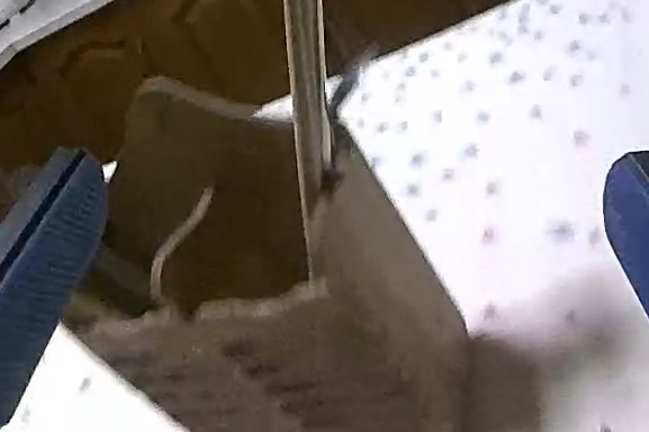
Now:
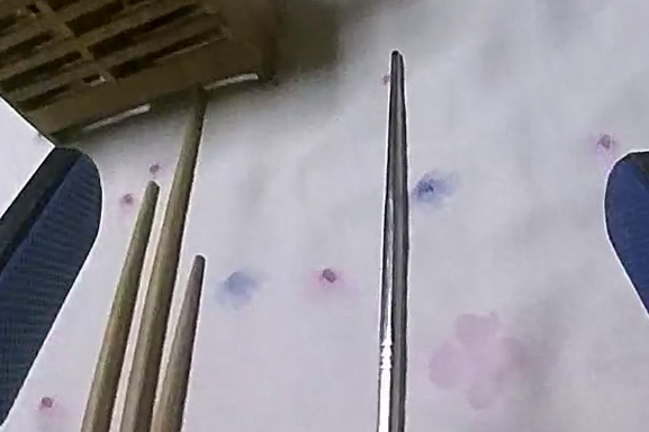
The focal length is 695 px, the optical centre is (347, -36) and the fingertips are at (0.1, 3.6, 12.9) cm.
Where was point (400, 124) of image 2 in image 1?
out of view
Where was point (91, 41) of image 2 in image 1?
[282, 400]
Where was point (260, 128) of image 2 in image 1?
out of view
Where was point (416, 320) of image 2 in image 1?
out of view
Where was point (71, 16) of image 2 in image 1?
[265, 381]
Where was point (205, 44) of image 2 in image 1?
[405, 409]
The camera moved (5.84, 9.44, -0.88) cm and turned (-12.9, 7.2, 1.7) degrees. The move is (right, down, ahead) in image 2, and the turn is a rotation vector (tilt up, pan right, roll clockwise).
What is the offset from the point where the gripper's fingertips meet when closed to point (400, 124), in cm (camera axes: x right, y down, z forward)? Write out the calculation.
Same point in image 1: out of view, so can't triangulate
Depth ~ 24.6 cm
Right of the camera = (x - centre x) * depth / focal length = (400 - 347) * 24.6 / 695 = 1.9 cm
Down from the camera = (y - centre y) * depth / focal length = (124 - (-36)) * 24.6 / 695 = 5.7 cm
From the fingertips = (right, down, depth) - fingertips = (1.9, 5.7, 24.6) - (0.1, 3.6, 12.9) = (1.8, 2.1, 11.7) cm
Between the fingers? no
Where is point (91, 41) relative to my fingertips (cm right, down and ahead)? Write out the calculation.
Same point in image 1: (282, 400)
Lens distortion: too large to triangulate
Depth ~ 29.7 cm
Right of the camera ~ -11.5 cm
Down from the camera ~ 3.5 cm
From the fingertips = (right, down, depth) - fingertips = (-11.5, 3.5, 29.7) - (0.1, 3.6, 12.9) = (-11.6, -0.1, 16.8) cm
Between the fingers? no
